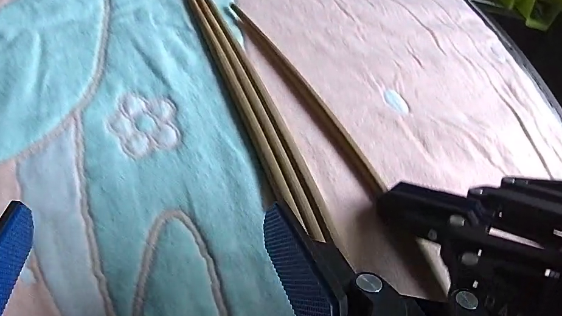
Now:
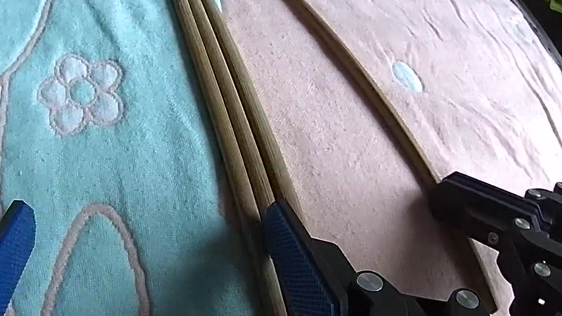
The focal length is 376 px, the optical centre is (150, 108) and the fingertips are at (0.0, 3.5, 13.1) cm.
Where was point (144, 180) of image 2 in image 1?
[205, 189]
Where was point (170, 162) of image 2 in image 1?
[223, 175]
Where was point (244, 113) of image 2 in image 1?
[276, 136]
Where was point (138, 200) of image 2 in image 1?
[203, 204]
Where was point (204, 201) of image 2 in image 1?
[252, 203]
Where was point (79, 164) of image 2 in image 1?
[152, 180]
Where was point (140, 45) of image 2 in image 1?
[186, 85]
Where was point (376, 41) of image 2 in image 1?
[369, 73]
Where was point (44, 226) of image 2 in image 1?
[130, 229]
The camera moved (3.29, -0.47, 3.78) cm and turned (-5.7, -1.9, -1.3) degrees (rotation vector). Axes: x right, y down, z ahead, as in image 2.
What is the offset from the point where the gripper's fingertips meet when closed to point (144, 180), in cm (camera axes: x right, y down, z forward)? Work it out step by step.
Same point in image 1: (205, 189)
Lens distortion: small
Without the rotation = (205, 189) rotated by (5.7, 1.9, 1.3) degrees = (215, 152)
Shift in x = 215 - 144 = 71 px
Pixels from centre = 215 - 150 = 65 px
Depth = (focal length * move right - pixels from centre * move ahead) / shift = (376 * 3.29 - 65 * 3.78) / 71 = (1237.04 - 245.7) / 71 = 991.34 / 71 = 14.0 cm
Right of the camera = (x - centre x) * depth / focal length = (144 - 150) * 14.0 / 376 = -0.2 cm
Down from the camera = (y - centre y) * depth / focal length = (180 - 108) * 14.0 / 376 = 2.7 cm
Offset = (right, down, depth) - fingertips = (-0.2, 2.7, 14.0) - (0.0, 3.5, 13.1) = (-0.2, -0.8, 0.9) cm
Between the fingers? maybe
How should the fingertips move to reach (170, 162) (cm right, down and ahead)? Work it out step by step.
Same point in image 1: (223, 175)
Lens distortion: small
Without the rotation = (223, 175) rotated by (5.7, 1.9, 1.3) degrees = (234, 139)
Shift in x = 234 - 170 = 64 px
Pixels from centre = 234 - 150 = 84 px
Depth = (focal length * move right - pixels from centre * move ahead) / shift = (376 * 3.29 - 84 * 3.78) / 64 = (1237.04 - 317.52) / 64 = 919.52 / 64 = 14.4 cm
Right of the camera = (x - centre x) * depth / focal length = (170 - 150) * 14.4 / 376 = 0.8 cm
Down from the camera = (y - centre y) * depth / focal length = (162 - 108) * 14.4 / 376 = 2.1 cm
Offset = (right, down, depth) - fingertips = (0.8, 2.1, 14.4) - (0.0, 3.5, 13.1) = (0.8, -1.4, 1.3) cm
Between the fingers? no
